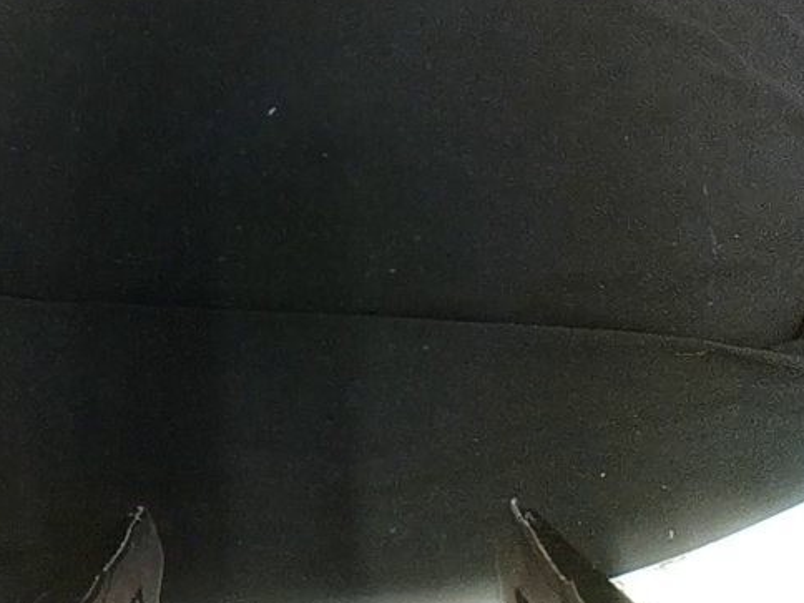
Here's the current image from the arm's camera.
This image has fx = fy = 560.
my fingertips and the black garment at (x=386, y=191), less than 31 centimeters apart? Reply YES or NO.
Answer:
YES
